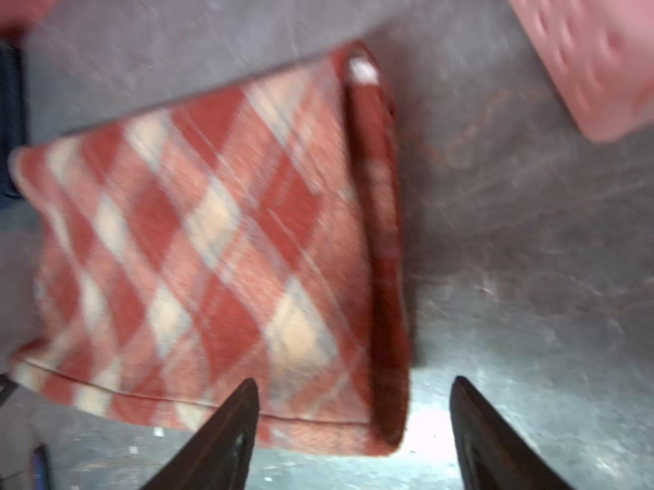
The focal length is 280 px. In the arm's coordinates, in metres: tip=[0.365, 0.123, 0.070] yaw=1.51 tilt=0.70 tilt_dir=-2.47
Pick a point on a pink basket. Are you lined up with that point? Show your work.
Pink basket: at (634, 58)
Spot straight below the gripper: (396, 348)
Offset right in the picture ≈ 0.075 m
Offset up in the picture ≈ 0.089 m
Picture right, in the arm's axes = (cos(yaw), sin(yaw)) = (cos(1.51), sin(1.51)) = (0.061, 0.998)
Picture up, in the arm's axes = (-sin(yaw), cos(yaw)) = (-0.998, 0.061)
Move = offset right * picture right + offset up * picture up = 0.075 * (0.061, 0.998) + 0.089 * (-0.998, 0.061) = (-0.084, 0.080) m
Goal = tip + move = (0.365, 0.123) + (-0.084, 0.080) = (0.281, 0.203) m
Distance to move = sqrt((-0.084)^2 + 0.080^2) = 0.116 m
Lined up (within 0.02 m)? 0.116 >= 0.02, so no
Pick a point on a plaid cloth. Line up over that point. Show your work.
Plaid cloth: at (220, 262)
Spot straight below the gripper: (396, 348)
Offset right in the picture ≈ -0.113 m
Offset up in the picture ≈ 0.039 m
Picture right, in the arm's axes = (cos(yaw), sin(yaw)) = (cos(1.51), sin(1.51)) = (0.061, 0.998)
Picture up, in the arm's axes = (-sin(yaw), cos(yaw)) = (-0.998, 0.061)
Move = offset right * picture right + offset up * picture up = -0.113 * (0.061, 0.998) + 0.039 * (-0.998, 0.061) = (-0.046, -0.110) m
Goal = tip + move = (0.365, 0.123) + (-0.046, -0.110) = (0.319, 0.013) m
Distance to move = sqrt((-0.046)^2 + (-0.110)^2) = 0.119 m
Lined up already (within 0.02 m)? 0.119 >= 0.02, so no
